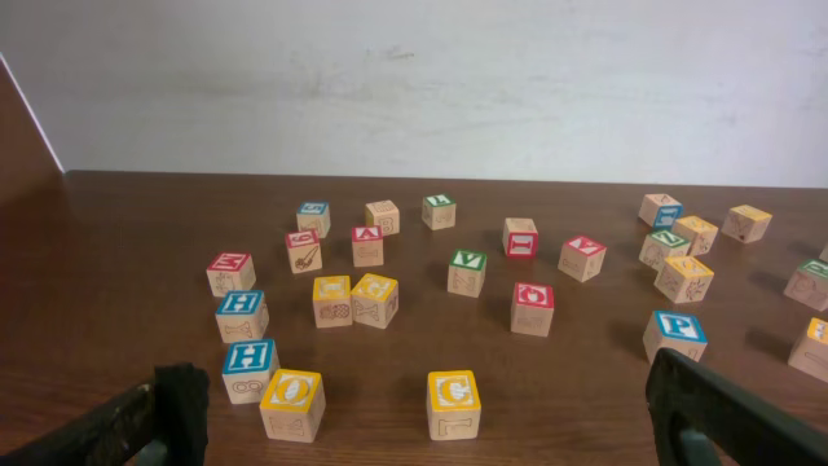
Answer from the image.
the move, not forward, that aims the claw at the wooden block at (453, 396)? 25 mm to the right / 133 mm down.
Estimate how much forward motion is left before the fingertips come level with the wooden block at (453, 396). Approximately 119 mm.
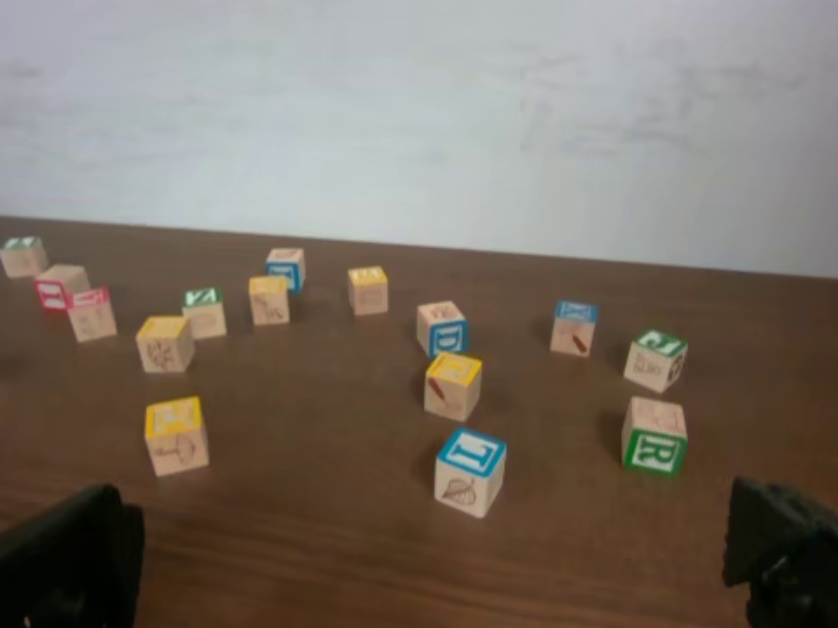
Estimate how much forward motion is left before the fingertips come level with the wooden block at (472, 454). Approximately 174 mm.
